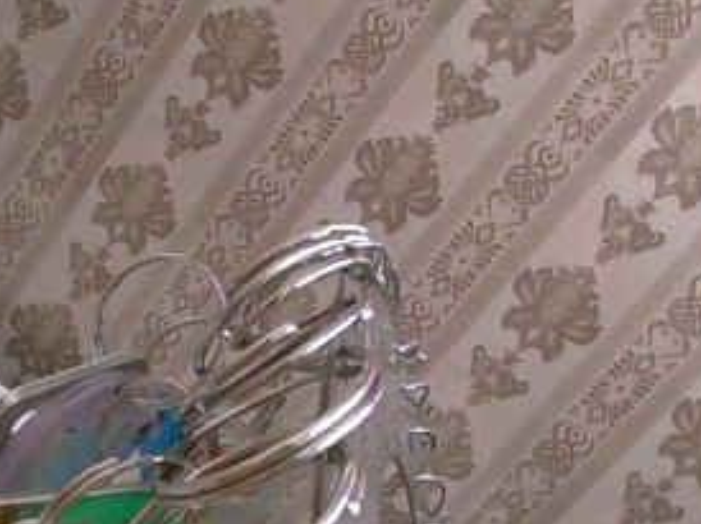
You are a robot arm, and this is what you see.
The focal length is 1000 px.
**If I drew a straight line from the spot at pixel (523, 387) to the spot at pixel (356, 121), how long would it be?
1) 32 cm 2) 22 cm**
2

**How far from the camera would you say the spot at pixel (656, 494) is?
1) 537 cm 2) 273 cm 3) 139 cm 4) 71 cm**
4

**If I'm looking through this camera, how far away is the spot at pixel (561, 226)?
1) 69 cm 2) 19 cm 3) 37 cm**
1

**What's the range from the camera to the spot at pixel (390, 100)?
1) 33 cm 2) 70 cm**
2

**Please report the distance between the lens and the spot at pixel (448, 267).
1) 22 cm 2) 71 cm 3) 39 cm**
2

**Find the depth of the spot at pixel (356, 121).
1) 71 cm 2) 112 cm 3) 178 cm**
1

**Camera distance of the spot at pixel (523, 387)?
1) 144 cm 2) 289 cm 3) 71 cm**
3

